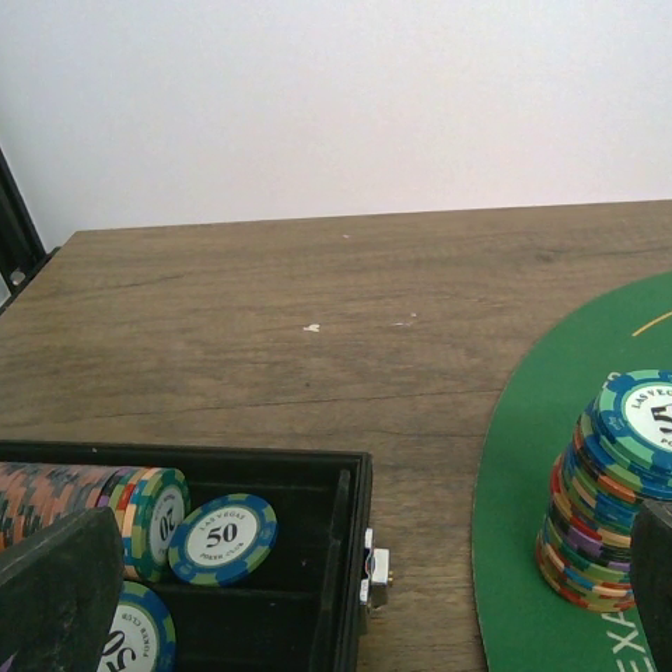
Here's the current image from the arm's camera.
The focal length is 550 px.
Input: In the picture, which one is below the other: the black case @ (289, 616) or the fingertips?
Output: the black case @ (289, 616)
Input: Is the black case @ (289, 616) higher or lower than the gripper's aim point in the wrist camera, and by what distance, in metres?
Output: down 0.084 m
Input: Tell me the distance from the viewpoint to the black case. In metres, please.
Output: 0.176 m
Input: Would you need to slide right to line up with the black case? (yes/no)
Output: no
